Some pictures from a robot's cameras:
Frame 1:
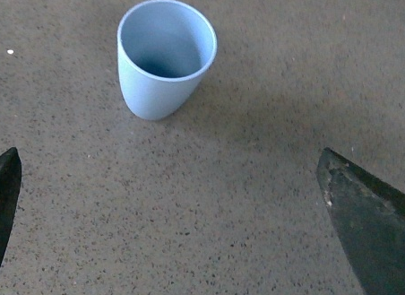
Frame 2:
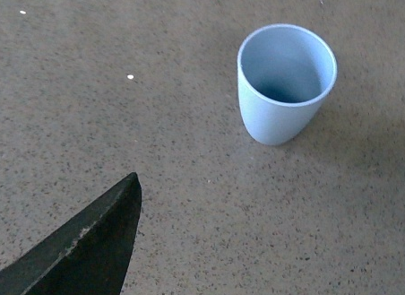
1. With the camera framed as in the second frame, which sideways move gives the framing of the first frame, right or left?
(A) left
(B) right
(B)
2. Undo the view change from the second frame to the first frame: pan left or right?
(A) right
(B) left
(B)
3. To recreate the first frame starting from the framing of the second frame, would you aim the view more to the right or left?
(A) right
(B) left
(A)
